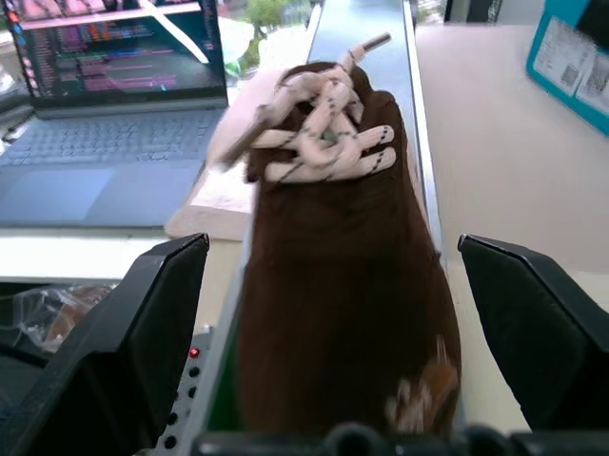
Q: Quick one: point (299,112) nearer the lens than point (145,158)?
A) Yes
B) No
A: A
Q: Between point (324,223) and point (71,99), which is nearer the lens?
A) point (71,99)
B) point (324,223)
A: B
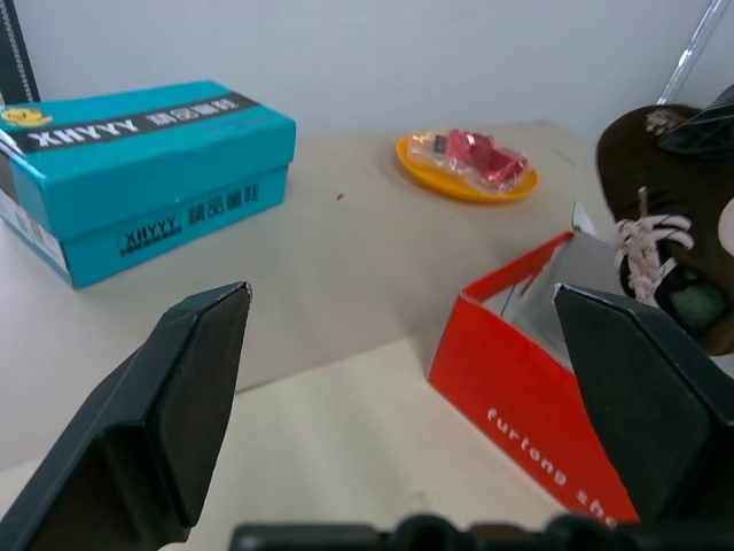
Q: Quick one: point (52,248) nearer the lens than the box at pixel (516,367)?
A) No
B) Yes
A: A
Q: Between point (71,153) and point (111,403), which is nearer the lens?
A) point (71,153)
B) point (111,403)
A: B
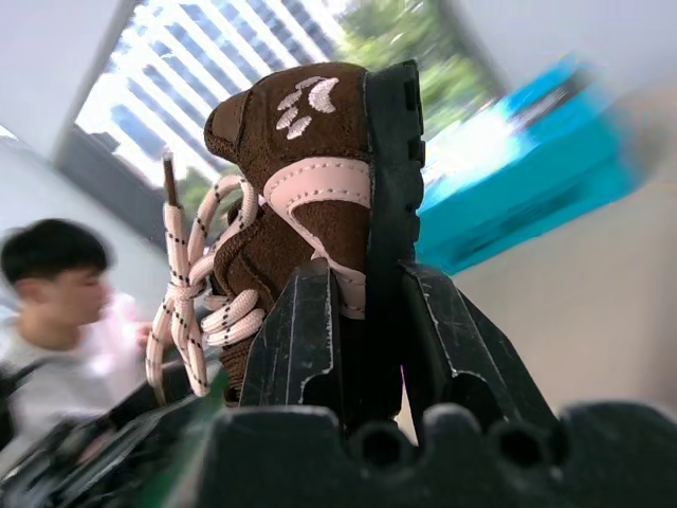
Q: Quick one: the person at pixel (53,287) nearer the lens than the shoe at pixel (308,180)?
A) Yes
B) No
A: B
Q: Between point (102,352) and point (399,191), which is nearer the lens?
A) point (102,352)
B) point (399,191)
A: B
